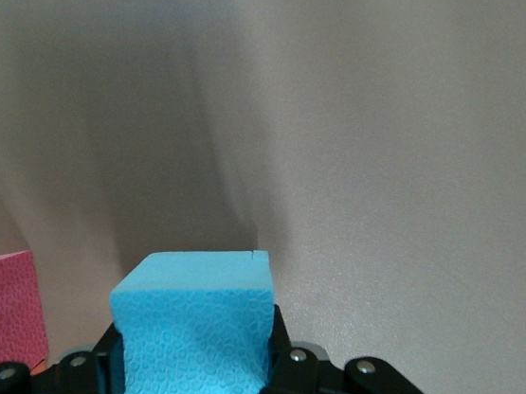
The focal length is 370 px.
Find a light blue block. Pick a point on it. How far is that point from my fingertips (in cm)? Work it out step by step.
Where the fingertips would meet: pixel (200, 320), depth ≈ 16.4 cm
Light blue block: pixel (191, 313), depth ≈ 12.7 cm
Forward = object depth − fingertip depth = 12.7 − 16.4 = -3.7 cm
Right of the fingertips ≈ -0.1 cm
Down from the fingertips ≈ -1.6 cm
Distance = √(forward² + right² + down²) = √((-3.7)² + (-0.1)² + (-1.6)²) = 4.0 cm
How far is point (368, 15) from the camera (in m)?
0.192
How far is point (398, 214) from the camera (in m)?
0.193
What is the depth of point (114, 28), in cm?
20.2
